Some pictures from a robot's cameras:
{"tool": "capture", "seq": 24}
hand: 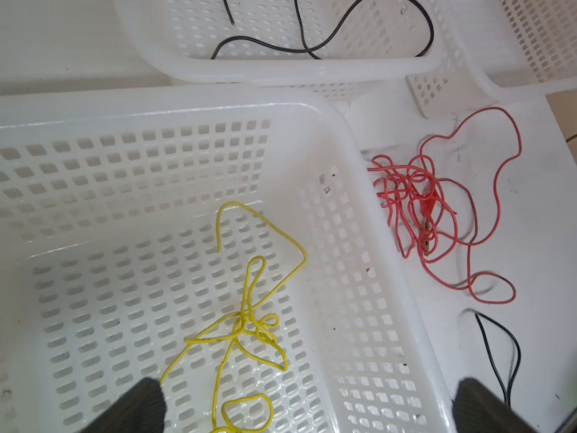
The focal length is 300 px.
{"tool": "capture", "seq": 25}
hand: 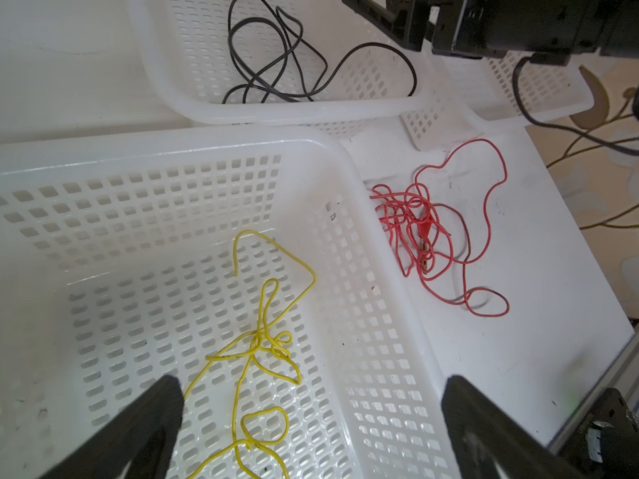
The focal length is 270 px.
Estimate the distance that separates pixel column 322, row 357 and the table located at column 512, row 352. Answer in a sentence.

That's roughly 27.7 centimetres.

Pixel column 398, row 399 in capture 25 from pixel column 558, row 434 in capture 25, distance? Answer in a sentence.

It's about 31.7 centimetres.

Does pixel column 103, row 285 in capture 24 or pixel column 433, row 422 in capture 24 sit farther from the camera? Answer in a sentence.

It's pixel column 103, row 285 in capture 24.

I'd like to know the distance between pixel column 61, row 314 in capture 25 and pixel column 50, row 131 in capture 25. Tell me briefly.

~15.1 centimetres

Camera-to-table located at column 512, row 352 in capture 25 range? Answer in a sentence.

That's 36.1 centimetres.

